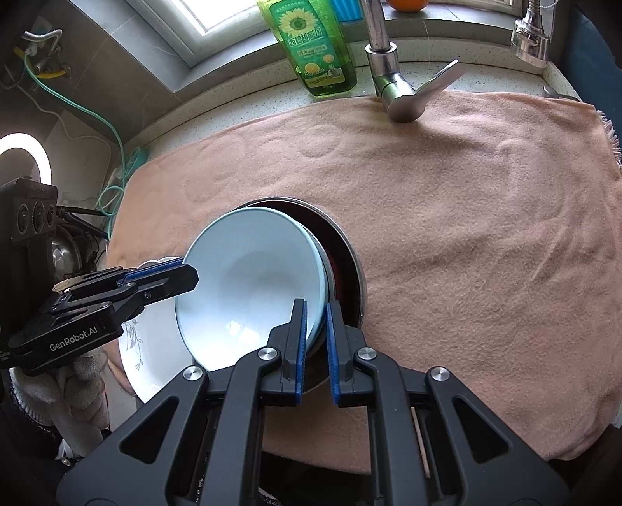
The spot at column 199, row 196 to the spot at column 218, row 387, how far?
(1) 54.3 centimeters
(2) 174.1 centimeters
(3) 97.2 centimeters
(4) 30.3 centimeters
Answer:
4
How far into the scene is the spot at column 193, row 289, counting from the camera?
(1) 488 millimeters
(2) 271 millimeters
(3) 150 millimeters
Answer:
3
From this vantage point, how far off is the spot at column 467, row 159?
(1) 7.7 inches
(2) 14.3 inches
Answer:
1
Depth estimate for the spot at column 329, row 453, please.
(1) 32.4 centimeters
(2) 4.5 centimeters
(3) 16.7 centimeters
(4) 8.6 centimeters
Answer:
3
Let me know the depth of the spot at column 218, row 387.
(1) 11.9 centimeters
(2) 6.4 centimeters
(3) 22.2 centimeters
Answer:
2
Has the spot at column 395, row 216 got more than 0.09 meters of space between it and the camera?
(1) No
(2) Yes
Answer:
2
